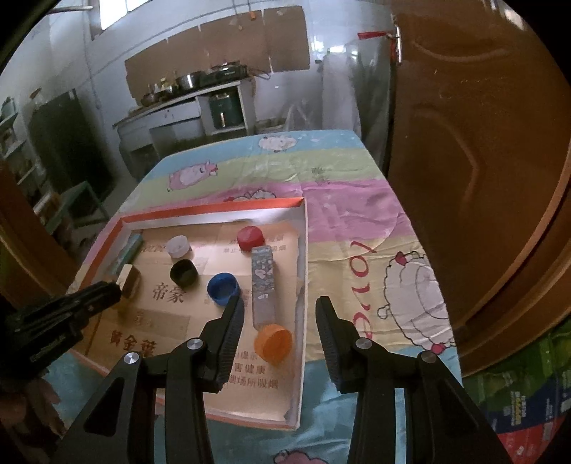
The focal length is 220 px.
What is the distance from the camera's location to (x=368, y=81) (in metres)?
1.128

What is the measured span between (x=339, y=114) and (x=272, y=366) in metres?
1.349

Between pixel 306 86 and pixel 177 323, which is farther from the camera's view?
pixel 306 86

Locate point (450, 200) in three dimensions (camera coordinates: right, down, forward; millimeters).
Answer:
(467, -122, 470)

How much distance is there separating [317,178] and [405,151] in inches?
26.65

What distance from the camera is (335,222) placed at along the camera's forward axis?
0.265 metres

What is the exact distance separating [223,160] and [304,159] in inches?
6.93

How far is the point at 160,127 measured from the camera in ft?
4.928

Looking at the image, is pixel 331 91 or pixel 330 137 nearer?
pixel 330 137

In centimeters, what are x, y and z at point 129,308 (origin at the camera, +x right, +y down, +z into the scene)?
(-18.3, 7.6, 21.0)

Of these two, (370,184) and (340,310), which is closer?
(340,310)

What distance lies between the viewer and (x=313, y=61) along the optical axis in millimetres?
1384

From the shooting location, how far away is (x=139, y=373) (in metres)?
0.057

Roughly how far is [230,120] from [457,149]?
1549mm

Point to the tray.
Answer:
[302,250]

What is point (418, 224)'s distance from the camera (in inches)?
27.30

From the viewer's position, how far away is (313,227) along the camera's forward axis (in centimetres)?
26.3

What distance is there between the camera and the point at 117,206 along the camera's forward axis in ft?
5.742
